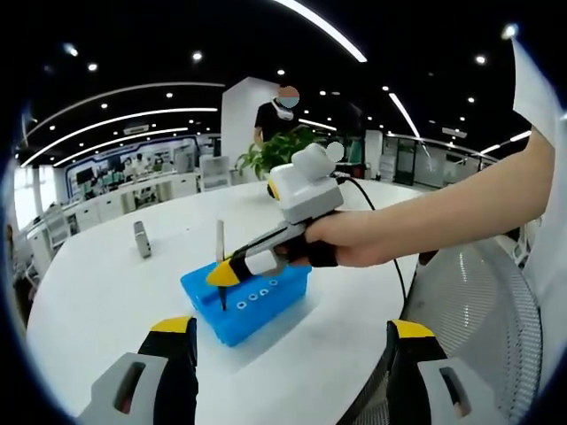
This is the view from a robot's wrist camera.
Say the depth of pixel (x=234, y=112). 280.1cm.
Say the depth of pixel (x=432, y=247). 14.8cm.
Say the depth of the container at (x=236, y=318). 18.2cm.
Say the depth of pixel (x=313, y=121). 449.0cm.
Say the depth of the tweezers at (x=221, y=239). 20.6cm.
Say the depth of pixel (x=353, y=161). 175.9cm.
